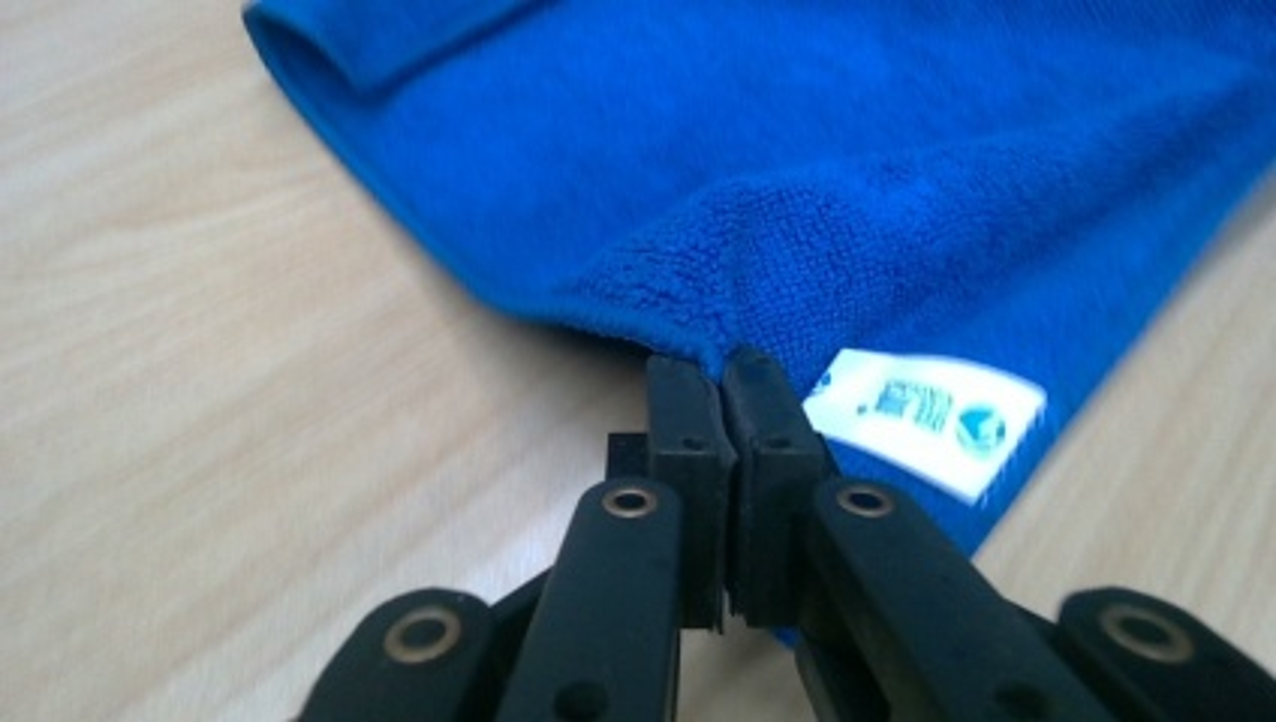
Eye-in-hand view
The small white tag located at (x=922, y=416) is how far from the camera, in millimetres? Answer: I'd estimate 111 mm.
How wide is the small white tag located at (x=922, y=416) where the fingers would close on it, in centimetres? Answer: My estimate is 3.3 cm.
